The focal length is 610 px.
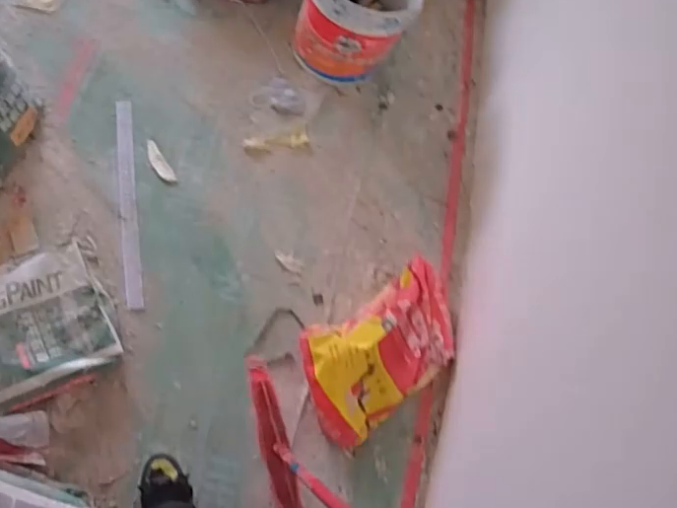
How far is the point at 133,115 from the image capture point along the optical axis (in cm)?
162.6

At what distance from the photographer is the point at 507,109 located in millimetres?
1801

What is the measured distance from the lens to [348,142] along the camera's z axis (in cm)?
178.2

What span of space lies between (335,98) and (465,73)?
55.9 centimetres

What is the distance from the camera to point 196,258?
4.951 ft

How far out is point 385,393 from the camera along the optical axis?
1499 mm

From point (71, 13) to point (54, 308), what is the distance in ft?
3.473

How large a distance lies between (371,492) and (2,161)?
128.6 centimetres

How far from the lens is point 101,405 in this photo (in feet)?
4.255

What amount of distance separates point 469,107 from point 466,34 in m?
0.337

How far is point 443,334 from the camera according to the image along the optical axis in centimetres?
159.1

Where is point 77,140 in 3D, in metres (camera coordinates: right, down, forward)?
(-0.722, -0.330, 1.565)

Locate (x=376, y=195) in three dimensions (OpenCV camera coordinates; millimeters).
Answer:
(109, -169, 1752)

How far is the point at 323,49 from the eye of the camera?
5.565ft

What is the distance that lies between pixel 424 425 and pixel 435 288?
36.4cm

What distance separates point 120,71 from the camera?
1.656m

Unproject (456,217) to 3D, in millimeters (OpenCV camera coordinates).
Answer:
(356, -112, 1809)
